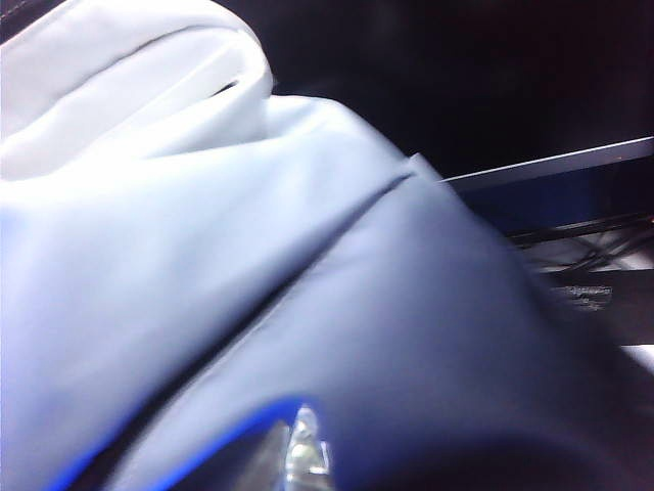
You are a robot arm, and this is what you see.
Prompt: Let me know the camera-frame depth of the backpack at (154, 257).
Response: 179 millimetres, roughly.

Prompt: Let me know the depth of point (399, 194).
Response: 230 millimetres, roughly.

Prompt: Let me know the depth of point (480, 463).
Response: 158 millimetres, roughly.

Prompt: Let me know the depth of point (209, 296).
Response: 181 millimetres, roughly.

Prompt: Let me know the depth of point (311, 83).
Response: 442 millimetres, roughly.

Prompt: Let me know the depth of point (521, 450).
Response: 161 millimetres, roughly.

